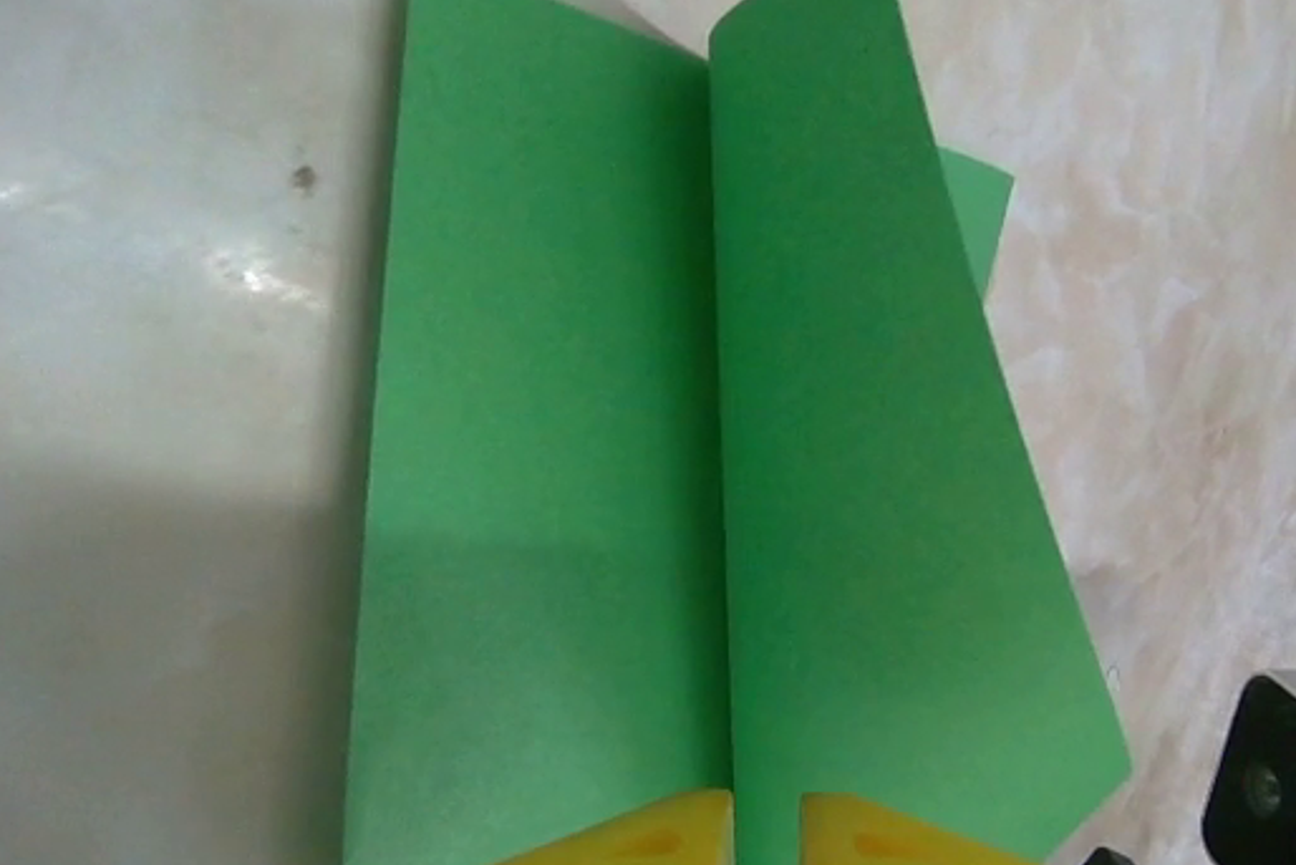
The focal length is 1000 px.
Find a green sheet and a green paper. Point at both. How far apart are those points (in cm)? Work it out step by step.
Green sheet: at (566, 525), depth ≈ 10.1 cm
Green paper: at (914, 664), depth ≈ 9.7 cm
Gap across the image ≈ 3.7 cm
Depth gap = 10.1 − 9.7 = 0.4 cm
Straight-line distance = √(gap across the image² + depth gap²) = √(3.7² + 0.4²) = 3.7 cm
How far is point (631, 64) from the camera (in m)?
0.09
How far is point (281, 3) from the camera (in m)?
0.07
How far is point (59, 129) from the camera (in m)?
0.06
